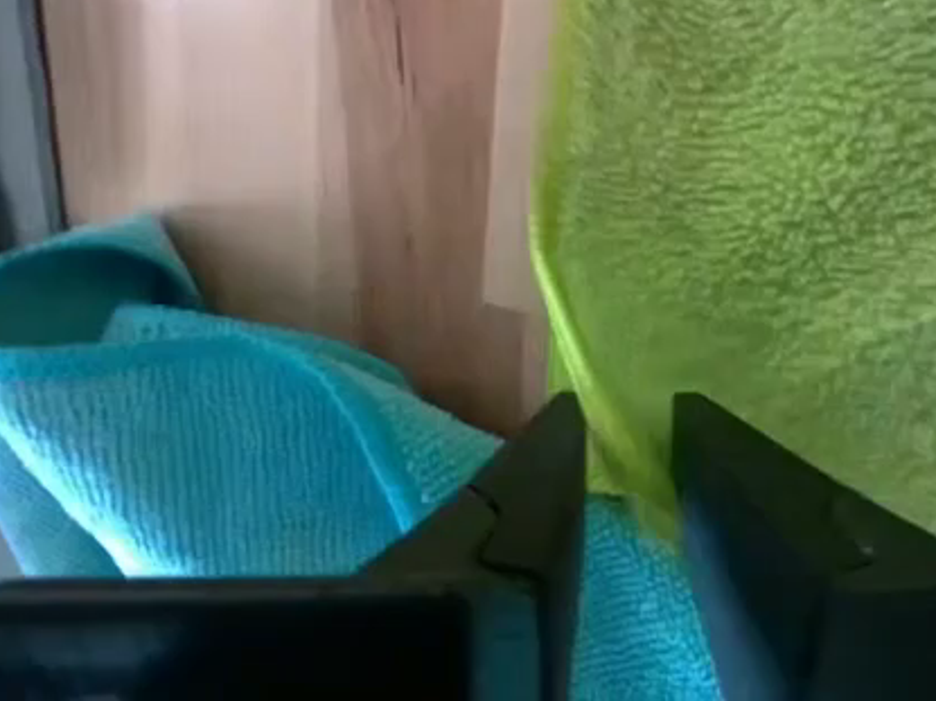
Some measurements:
approach-axis distance from the jaw tips to the light blue towel at (197, 445):
1 centimetre
jaw alignment to the light blue towel at (197, 445):
left: 7 centimetres; down: 1 centimetre
